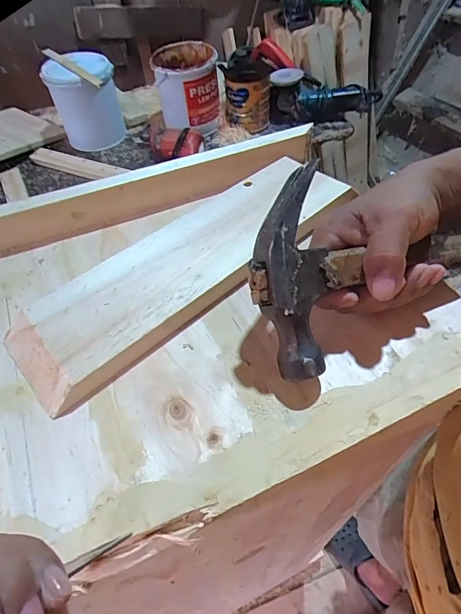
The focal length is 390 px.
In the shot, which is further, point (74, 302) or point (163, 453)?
point (74, 302)

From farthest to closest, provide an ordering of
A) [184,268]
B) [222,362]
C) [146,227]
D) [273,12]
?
[273,12] > [146,227] > [184,268] > [222,362]

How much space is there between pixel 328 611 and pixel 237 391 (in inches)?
43.43

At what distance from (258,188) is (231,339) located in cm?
16.2

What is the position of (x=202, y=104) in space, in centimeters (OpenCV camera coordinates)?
(-8.1, -58.8, 112.7)

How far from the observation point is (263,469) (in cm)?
22.4

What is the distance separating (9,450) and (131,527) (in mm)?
91

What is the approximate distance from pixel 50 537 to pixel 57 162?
1187mm

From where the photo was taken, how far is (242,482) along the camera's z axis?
0.220 metres

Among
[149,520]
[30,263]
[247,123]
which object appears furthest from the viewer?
[247,123]

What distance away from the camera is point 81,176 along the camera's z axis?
1.146 m

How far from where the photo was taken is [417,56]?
6.334 ft

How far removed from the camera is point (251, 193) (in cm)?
36.2

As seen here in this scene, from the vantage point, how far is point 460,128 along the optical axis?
6.046 feet

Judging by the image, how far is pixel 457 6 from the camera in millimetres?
1749

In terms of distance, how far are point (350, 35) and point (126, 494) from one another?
6.160ft

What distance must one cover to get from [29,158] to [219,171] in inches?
41.29

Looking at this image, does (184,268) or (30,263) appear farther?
(30,263)

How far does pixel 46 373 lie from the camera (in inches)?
10.03

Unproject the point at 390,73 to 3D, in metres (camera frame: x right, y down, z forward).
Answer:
(0.808, -1.179, 1.965)

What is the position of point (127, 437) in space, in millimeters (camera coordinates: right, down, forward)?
(-63, 80, 237)

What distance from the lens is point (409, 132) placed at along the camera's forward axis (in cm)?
209.5

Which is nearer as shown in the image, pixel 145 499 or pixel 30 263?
pixel 145 499
